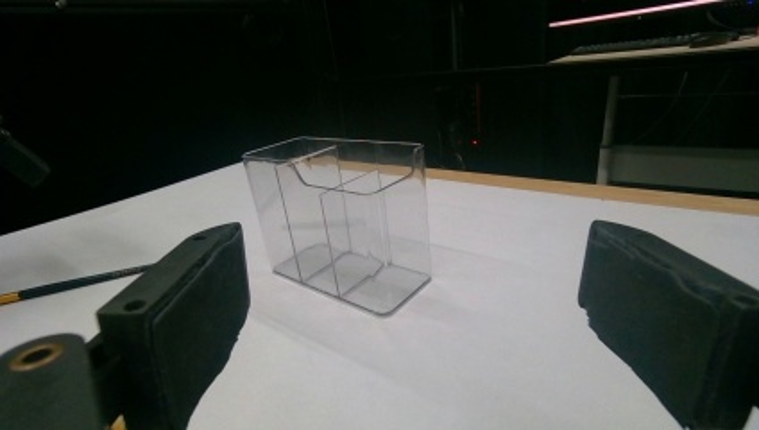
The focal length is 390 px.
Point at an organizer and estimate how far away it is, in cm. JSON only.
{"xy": [319, 199], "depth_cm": 24.7}
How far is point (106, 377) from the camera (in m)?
0.052
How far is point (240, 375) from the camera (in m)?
0.222
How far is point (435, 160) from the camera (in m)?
1.815
